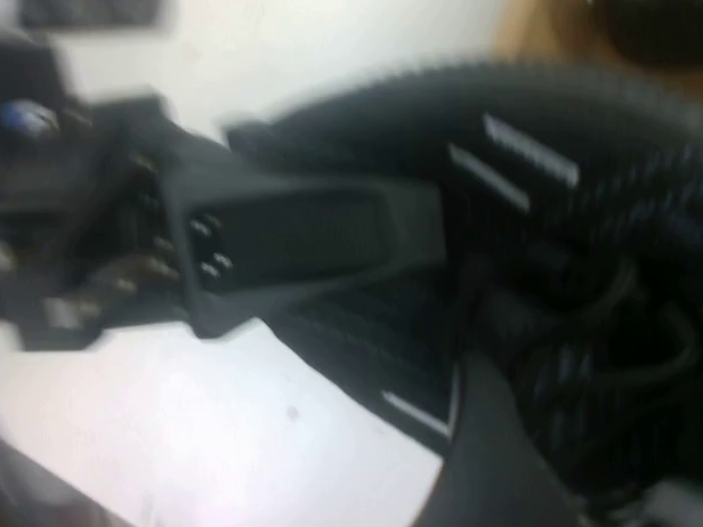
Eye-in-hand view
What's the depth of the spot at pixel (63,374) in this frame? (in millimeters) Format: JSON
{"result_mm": 718}
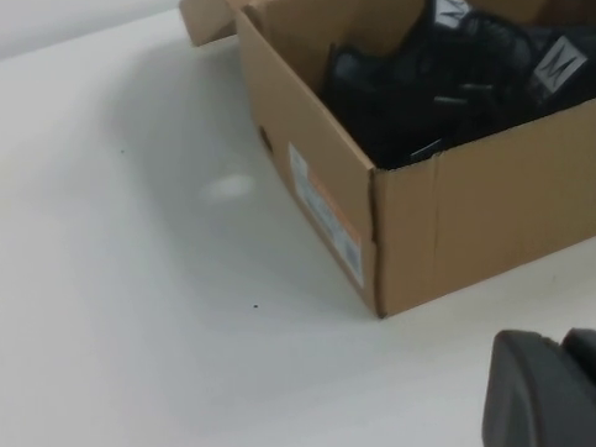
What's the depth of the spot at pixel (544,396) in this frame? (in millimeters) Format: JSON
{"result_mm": 89}
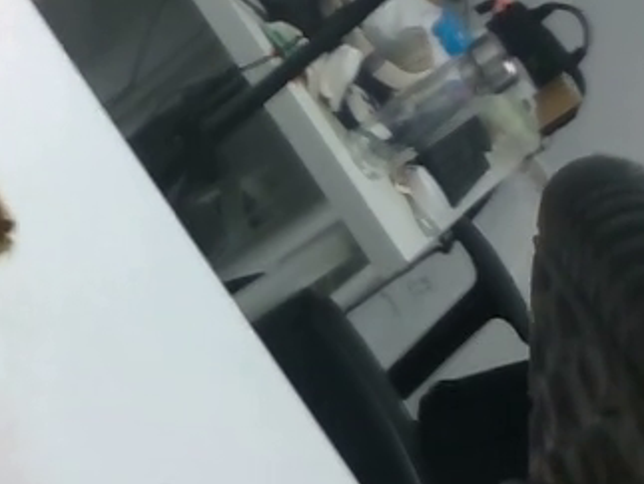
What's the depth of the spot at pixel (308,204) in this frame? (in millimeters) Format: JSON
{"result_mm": 2682}
